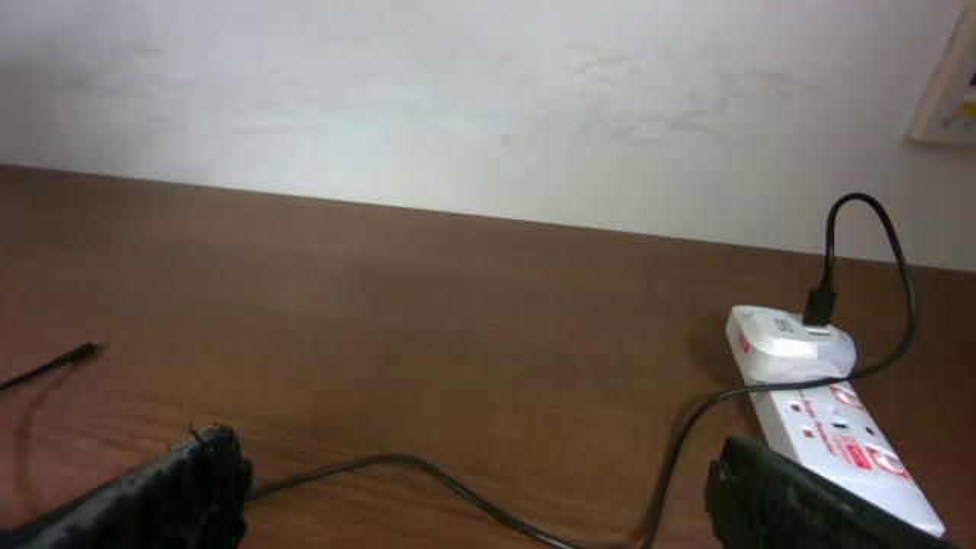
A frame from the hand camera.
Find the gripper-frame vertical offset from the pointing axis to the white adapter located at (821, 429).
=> The up/down move of the end effector in its own frame that lines it up with the white adapter located at (821, 429) is 5.5 inches down.
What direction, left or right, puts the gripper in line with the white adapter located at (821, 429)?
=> From the hand's current position, the white adapter located at (821, 429) is to the right.
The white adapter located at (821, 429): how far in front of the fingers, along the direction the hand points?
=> Only counting the approach direction, the white adapter located at (821, 429) is forward of the fingertip plane by 6.4 inches.
